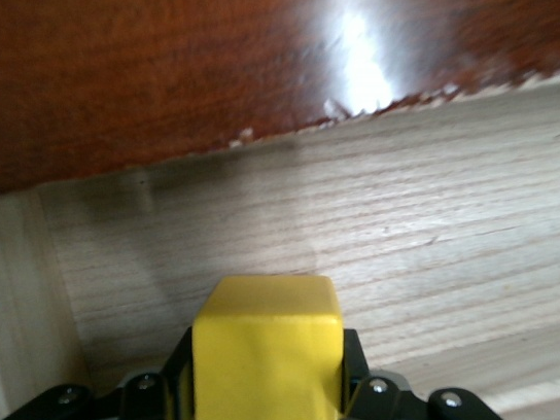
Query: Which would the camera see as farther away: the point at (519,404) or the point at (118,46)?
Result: the point at (519,404)
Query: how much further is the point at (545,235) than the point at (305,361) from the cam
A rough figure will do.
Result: 0.06 metres
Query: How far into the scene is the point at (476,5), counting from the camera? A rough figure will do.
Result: 0.09 metres
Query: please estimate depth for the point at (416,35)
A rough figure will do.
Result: 0.09 metres
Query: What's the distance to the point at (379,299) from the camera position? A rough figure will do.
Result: 0.19 metres
